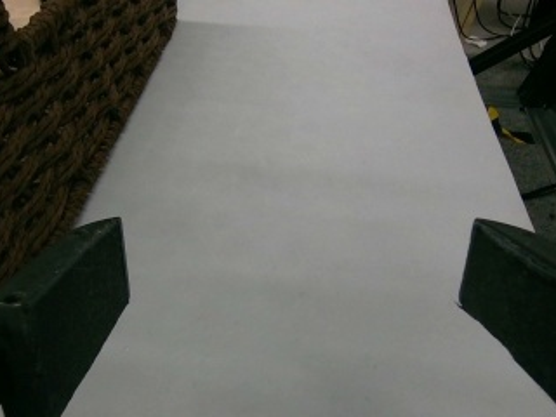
> Camera distance of the point at <75, 355>, in inches? Answer in JSON.
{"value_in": 2.6}
> What is the distance between the camera and the point at <551, 284>, in inches? Answer in JSON.
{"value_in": 2.8}
> How far does the camera sit from the point at <332, 297>, in inches? Answer in JSON.
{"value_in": 6.9}
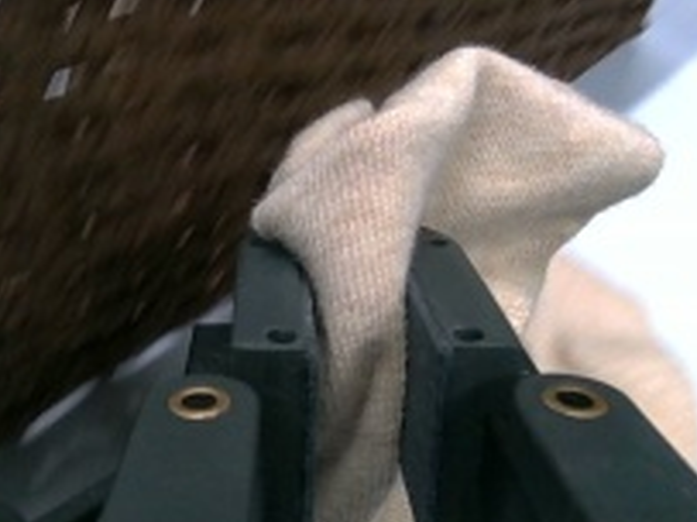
> Camera distance of the point at <296, 63>, in inches? Answer in JSON.
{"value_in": 6.4}
> What is the distance between the camera and the point at <90, 97>, in inches? Answer in JSON.
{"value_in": 4.8}
> How far does the camera sit from the point at <523, 273>, in inches? Answer in JSON.
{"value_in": 5.4}
